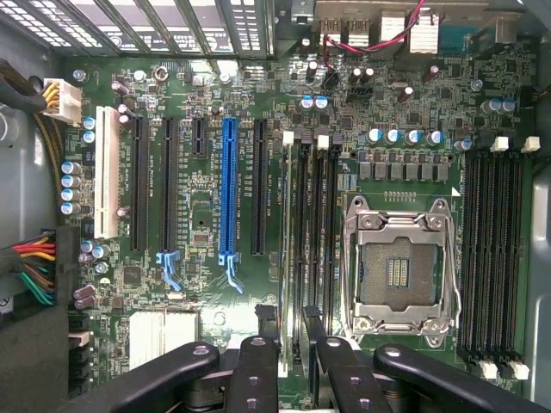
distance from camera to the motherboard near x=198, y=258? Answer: Its depth is about 234 mm.
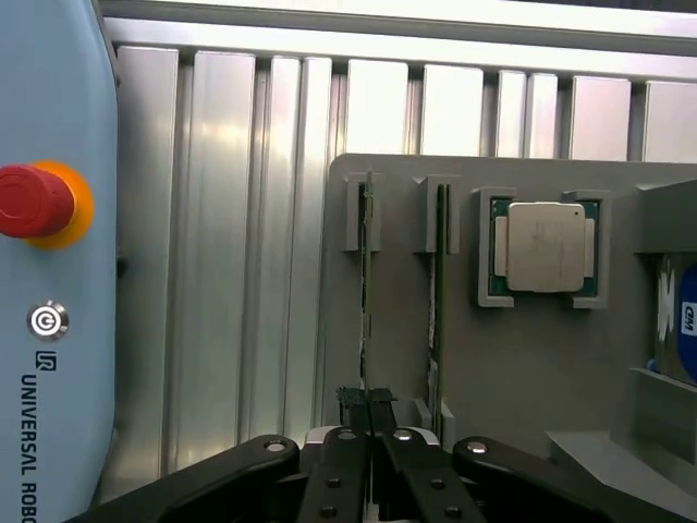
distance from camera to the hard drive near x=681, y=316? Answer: Its depth is about 200 mm.
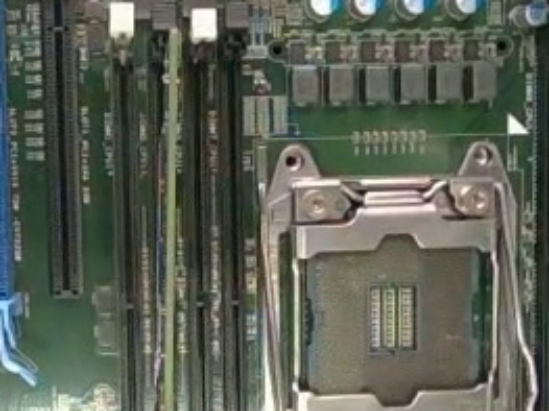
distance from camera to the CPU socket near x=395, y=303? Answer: Its depth is about 252 mm.
